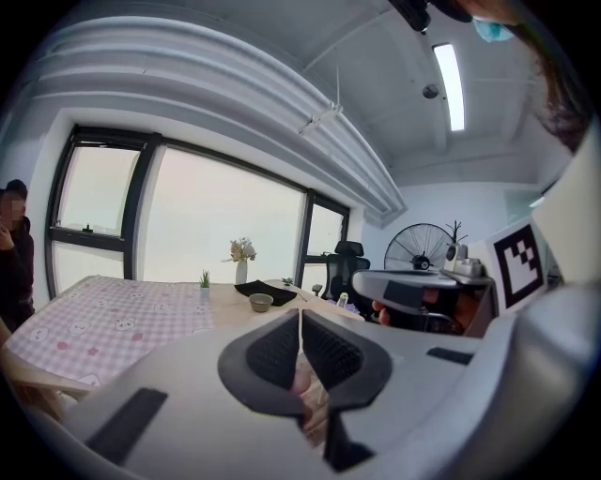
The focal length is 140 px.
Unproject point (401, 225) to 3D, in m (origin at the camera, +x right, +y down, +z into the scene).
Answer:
(2.009, -0.288, 2.482)

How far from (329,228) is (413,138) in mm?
2428

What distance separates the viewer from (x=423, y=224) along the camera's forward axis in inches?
45.42

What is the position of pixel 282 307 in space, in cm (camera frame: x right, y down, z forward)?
(-10.0, 36.5, 70.9)

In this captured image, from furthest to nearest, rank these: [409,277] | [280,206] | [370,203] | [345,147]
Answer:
1. [370,203]
2. [280,206]
3. [345,147]
4. [409,277]

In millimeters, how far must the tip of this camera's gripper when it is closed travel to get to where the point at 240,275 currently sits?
875

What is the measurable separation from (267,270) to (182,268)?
0.838 meters

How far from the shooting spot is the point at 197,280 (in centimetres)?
108.5

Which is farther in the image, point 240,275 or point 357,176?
point 357,176

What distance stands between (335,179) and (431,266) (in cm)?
144.3

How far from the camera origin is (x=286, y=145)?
117.1 centimetres

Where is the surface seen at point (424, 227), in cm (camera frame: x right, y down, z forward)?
(123.8, -12.5, 114.9)

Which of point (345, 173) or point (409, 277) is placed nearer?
point (409, 277)

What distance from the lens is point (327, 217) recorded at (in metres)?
2.063

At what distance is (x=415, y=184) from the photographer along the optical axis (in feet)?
7.559

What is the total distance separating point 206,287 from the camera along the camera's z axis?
659mm

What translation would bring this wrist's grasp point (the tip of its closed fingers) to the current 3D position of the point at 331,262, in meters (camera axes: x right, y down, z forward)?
(0.354, 0.215, 1.562)

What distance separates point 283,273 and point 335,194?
122.1cm

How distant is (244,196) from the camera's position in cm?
131.9

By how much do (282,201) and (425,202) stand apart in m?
2.678

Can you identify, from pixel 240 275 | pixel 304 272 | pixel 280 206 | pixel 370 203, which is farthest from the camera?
pixel 370 203

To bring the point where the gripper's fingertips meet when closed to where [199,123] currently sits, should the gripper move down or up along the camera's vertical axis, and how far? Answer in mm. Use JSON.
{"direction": "up", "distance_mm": 882}

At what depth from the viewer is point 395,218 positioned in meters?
2.576

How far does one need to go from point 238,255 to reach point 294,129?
1091 millimetres

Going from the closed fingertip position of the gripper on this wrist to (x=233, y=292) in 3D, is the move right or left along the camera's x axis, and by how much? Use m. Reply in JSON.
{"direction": "left", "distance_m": 0.421}

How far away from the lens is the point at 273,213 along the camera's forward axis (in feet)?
5.039

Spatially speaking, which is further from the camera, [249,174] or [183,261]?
[249,174]
